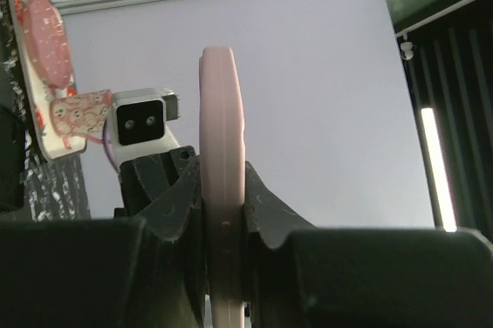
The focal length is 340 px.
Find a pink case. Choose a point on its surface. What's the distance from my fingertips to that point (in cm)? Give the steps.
Where the fingertips would meet: at (226, 166), depth ≈ 14.9 cm
Pink case: at (222, 122), depth ≈ 9.3 cm
Forward = object depth - fingertip depth = 9.3 - 14.9 = -5.6 cm
Right of the fingertips ≈ 0.0 cm
Down from the fingertips ≈ -1.9 cm
Straight-line distance = √(forward² + right² + down²) = √((-5.6)² + 0.0² + (-1.9)²) = 5.9 cm
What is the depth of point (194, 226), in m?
0.079
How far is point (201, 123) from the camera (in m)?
0.095
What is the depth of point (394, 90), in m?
1.001
